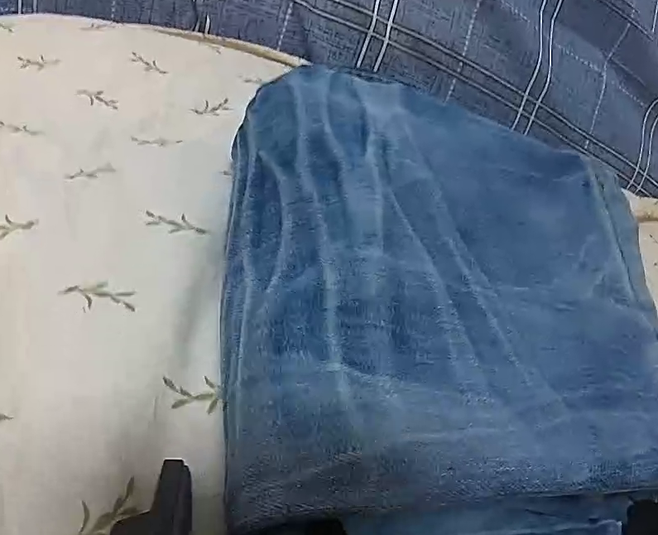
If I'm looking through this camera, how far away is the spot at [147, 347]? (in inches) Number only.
6.1
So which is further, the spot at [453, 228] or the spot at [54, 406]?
spot at [453, 228]
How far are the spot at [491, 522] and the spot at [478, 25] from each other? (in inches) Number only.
16.6
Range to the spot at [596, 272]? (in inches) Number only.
7.6
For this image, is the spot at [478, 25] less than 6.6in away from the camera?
nope
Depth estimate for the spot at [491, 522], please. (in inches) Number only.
5.1
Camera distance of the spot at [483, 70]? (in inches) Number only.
17.0
